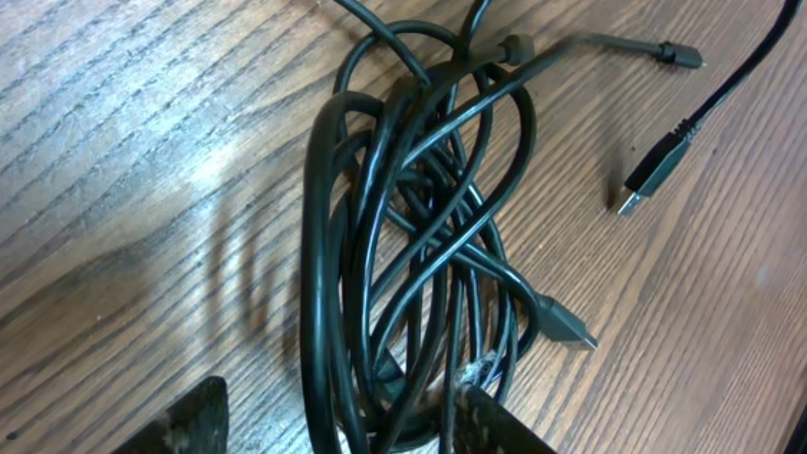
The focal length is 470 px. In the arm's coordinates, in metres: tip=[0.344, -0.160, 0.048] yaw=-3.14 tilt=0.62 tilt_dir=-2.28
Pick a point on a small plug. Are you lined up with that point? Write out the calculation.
Small plug: at (563, 326)
Spot straight below the gripper: (334, 397)
Gap right in the picture ≈ 0.127 m
Gap up in the picture ≈ -0.003 m
Picture right, in the arm's axes = (cos(yaw), sin(yaw)) = (cos(-3.14), sin(-3.14)) = (-1.000, -0.002)
Picture up, in the arm's axes = (-sin(yaw), cos(yaw)) = (0.002, -1.000)
Move = gap right × picture right + gap up × picture up = 0.127 × (-1.000, -0.002) + (-0.003) × (0.002, -1.000) = (-0.127, 0.003) m
New position = tip + move = (0.344, -0.160) + (-0.127, 0.003) = (0.217, -0.157) m
Distance to move = √((-0.127)² + 0.003²) = 0.127 m
Lined up (within 0.02 m)? 0.127 ≥ 0.02, so no
